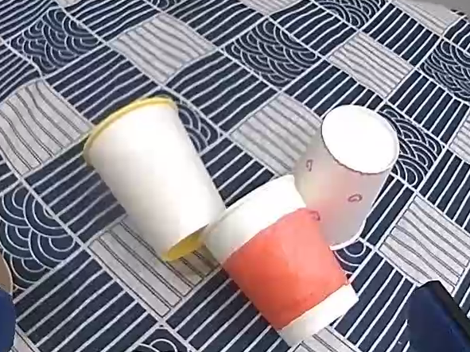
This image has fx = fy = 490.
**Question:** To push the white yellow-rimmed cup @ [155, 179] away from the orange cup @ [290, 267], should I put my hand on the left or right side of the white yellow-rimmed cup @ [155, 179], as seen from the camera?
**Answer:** right

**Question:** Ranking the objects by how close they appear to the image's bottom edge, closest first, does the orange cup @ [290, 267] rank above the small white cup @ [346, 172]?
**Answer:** yes

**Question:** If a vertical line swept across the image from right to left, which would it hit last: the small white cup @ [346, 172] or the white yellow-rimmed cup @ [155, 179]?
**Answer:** the white yellow-rimmed cup

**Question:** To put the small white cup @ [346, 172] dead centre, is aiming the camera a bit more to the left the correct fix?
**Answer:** no

